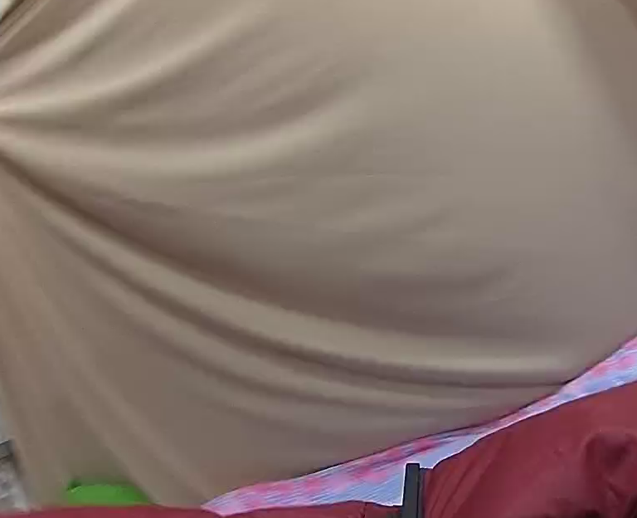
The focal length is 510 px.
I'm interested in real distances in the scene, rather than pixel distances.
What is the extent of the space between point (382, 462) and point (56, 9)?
2.984ft

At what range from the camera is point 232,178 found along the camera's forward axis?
0.65 metres

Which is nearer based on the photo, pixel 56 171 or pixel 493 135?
pixel 493 135

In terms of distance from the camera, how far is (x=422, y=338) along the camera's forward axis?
0.64m

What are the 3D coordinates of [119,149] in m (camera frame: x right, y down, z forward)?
(-0.290, -0.166, 0.703)

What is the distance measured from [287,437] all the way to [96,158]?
0.51m

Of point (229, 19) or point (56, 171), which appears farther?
point (56, 171)

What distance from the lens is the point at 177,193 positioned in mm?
676

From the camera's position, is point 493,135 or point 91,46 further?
point 91,46

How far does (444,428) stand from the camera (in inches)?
26.61

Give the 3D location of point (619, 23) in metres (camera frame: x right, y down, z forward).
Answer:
(0.326, -0.296, 0.489)

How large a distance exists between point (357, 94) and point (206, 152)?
20.5 cm

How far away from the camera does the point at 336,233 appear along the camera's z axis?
624mm

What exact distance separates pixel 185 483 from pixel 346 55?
743mm

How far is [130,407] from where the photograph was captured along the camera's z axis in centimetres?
86.0

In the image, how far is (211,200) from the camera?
26.11 inches

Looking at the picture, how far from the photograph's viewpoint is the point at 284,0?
0.58 m

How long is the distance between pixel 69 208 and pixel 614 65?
80.5cm

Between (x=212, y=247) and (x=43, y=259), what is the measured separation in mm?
404

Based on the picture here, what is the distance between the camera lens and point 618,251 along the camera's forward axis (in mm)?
545

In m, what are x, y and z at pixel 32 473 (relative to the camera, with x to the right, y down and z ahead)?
(-0.625, 0.399, 0.902)
